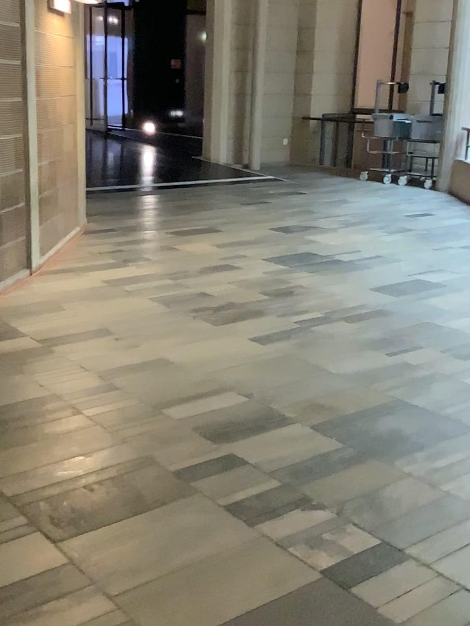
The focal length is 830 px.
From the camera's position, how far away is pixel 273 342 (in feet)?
15.9

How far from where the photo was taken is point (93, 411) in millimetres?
3761

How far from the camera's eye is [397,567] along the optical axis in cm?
268

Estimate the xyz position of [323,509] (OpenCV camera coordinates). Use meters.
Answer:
(0.31, 0.70, 3.01)

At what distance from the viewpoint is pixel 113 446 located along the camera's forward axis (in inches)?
135

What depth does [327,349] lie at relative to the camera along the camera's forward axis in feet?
15.6

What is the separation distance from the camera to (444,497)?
3129mm

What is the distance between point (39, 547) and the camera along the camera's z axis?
105 inches

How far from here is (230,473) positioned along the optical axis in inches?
128

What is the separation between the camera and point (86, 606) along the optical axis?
2404 mm

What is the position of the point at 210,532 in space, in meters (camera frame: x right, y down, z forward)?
(-0.08, 0.74, 2.82)
